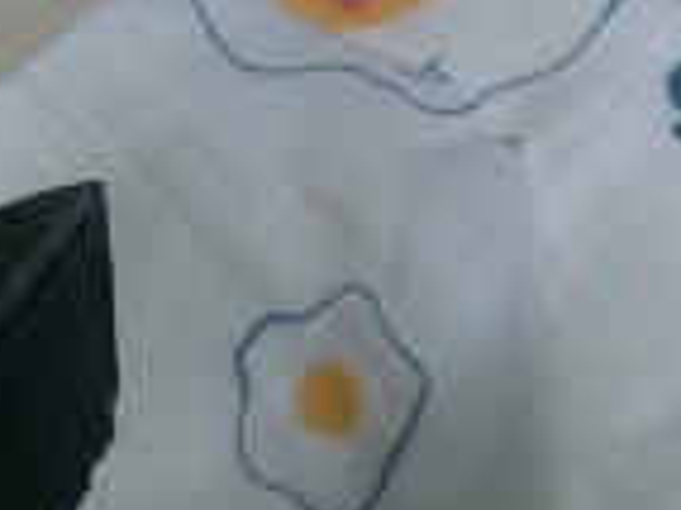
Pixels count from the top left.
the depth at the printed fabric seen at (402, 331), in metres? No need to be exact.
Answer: 0.14 metres
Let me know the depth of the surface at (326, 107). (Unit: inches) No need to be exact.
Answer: 6 inches
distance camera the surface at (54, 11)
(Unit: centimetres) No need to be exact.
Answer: 17 centimetres
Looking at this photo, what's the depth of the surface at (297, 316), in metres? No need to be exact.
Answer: 0.14 metres
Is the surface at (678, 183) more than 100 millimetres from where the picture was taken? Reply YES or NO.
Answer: YES
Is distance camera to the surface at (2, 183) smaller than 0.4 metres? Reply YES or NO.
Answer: YES
